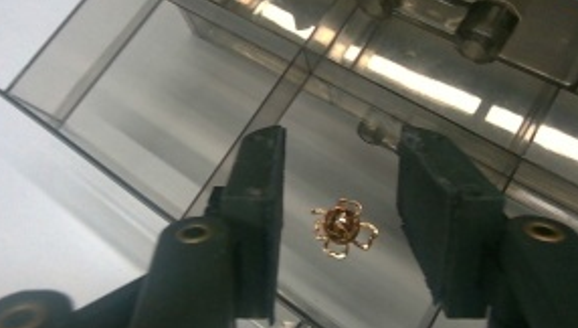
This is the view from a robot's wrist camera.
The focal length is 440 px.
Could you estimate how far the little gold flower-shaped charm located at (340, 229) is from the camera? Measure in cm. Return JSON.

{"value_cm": 12.1}

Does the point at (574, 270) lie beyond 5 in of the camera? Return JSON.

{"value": false}

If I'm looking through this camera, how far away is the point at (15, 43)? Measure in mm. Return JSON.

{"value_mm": 229}

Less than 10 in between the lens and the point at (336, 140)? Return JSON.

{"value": true}

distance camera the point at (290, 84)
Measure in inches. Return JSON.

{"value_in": 7.6}

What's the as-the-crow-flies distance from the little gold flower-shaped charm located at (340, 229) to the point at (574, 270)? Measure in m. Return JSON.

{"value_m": 0.068}

